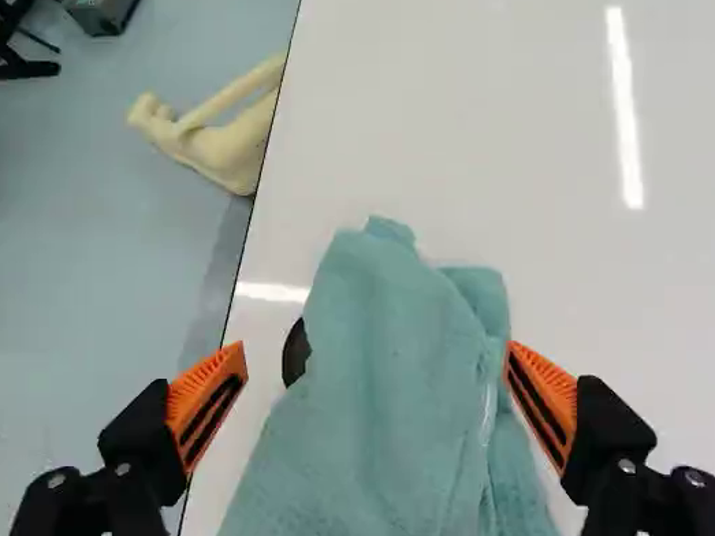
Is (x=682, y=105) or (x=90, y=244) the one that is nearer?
(x=682, y=105)

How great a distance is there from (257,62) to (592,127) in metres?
1.559

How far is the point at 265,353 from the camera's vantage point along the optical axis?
0.233m

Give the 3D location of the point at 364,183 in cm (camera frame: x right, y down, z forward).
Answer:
(0.6, -6.8, 26.7)

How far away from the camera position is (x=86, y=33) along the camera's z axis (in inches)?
70.07

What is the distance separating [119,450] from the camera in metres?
0.103

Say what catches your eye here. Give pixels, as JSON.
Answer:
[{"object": "green towel", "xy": [371, 430]}]

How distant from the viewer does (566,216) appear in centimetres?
23.4

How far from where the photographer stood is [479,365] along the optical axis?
0.186 meters

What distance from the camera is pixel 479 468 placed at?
0.165 metres

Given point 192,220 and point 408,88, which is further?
point 192,220

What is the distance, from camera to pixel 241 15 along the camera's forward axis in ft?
5.198

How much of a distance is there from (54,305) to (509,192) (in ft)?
5.252

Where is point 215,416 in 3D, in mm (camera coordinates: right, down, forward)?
(-66, 70, 154)

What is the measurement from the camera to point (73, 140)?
152.6cm

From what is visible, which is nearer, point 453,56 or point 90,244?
point 453,56

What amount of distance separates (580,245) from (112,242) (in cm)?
152.3

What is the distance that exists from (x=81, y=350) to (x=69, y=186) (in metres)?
0.735
